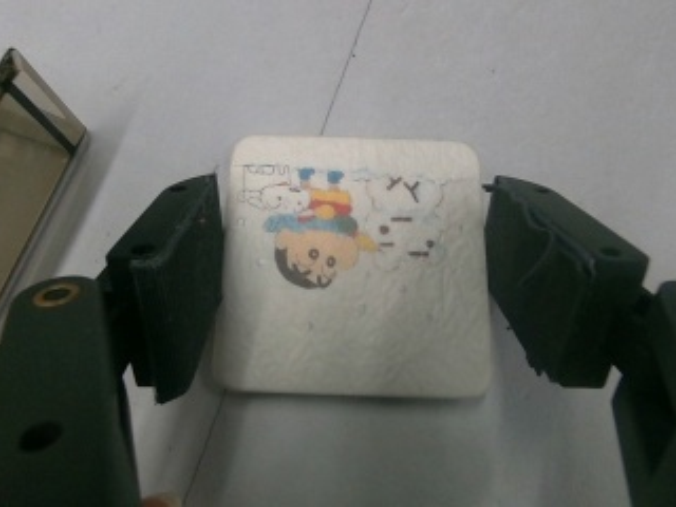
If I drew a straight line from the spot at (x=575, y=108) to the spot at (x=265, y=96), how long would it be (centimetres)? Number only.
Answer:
7.9
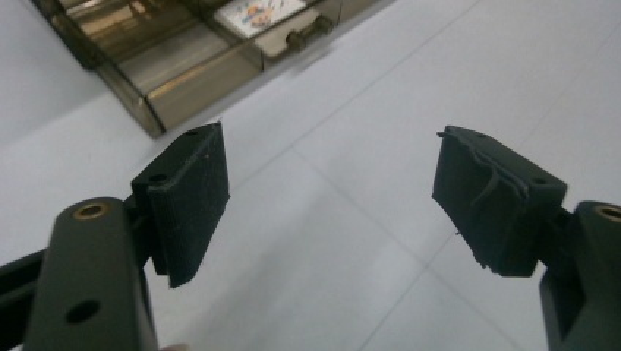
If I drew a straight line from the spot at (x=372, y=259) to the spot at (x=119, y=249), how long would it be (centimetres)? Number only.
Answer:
11.1
